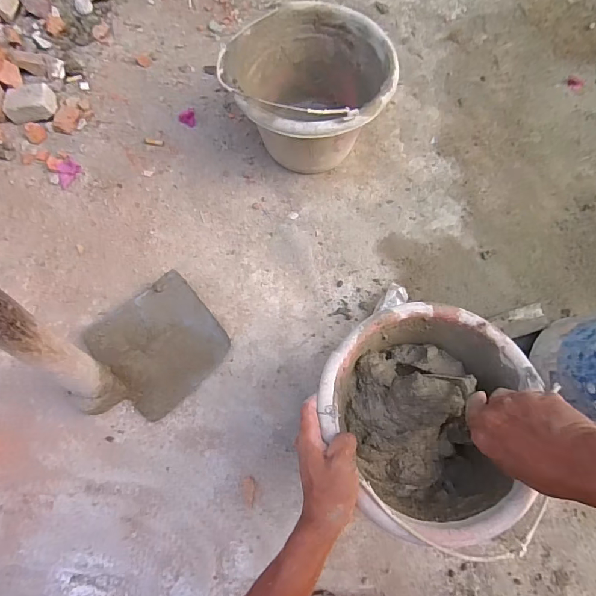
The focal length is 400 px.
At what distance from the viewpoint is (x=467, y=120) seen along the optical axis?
79.0 cm

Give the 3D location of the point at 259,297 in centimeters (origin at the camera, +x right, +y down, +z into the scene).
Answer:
(-6.0, 0.2, 63.6)

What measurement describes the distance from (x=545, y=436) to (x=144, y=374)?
0.499 m

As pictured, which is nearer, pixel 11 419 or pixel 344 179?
pixel 11 419

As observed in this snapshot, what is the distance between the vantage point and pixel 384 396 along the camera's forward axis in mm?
464

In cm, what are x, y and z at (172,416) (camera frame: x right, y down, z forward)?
(-17.9, 17.1, 56.8)

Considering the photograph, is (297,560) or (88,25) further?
(88,25)

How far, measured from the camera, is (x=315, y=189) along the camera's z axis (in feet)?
2.348

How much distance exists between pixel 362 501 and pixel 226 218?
486 mm

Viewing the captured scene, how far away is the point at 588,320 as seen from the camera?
509 millimetres

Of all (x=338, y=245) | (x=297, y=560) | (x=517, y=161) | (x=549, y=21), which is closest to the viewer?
(x=297, y=560)

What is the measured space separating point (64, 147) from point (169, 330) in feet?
1.270

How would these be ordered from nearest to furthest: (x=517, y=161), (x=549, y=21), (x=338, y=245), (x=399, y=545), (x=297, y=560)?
(x=297, y=560) → (x=399, y=545) → (x=338, y=245) → (x=517, y=161) → (x=549, y=21)

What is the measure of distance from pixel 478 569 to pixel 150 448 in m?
0.473

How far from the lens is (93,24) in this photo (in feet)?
2.679

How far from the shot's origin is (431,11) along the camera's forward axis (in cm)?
85.4

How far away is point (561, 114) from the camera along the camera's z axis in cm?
80.9

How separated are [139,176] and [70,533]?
1.811ft

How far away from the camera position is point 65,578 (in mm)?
504

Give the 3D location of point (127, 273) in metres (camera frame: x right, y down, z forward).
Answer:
(-0.271, -0.036, 0.654)

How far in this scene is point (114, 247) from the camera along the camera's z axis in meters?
0.667

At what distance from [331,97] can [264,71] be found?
0.412 ft

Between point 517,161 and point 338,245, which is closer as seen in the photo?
point 338,245
